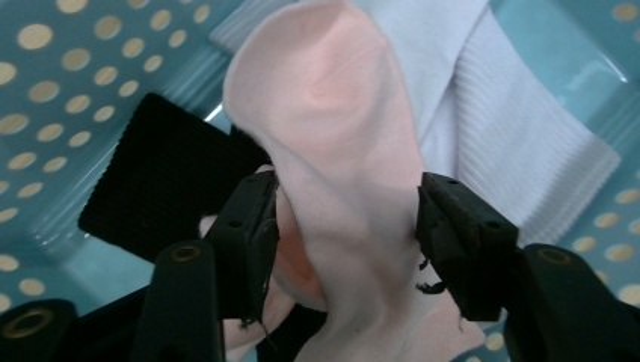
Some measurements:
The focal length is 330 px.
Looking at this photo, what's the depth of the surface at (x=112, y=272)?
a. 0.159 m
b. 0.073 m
a
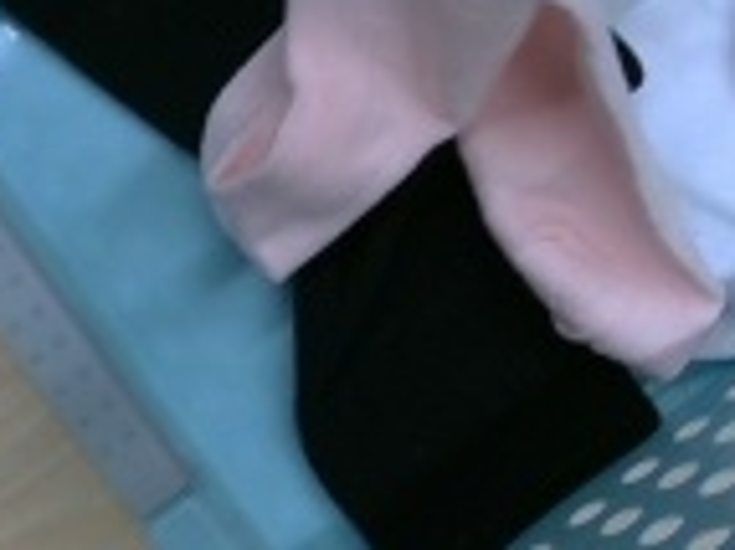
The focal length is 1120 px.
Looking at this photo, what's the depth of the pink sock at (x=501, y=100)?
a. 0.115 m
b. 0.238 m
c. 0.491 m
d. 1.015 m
b
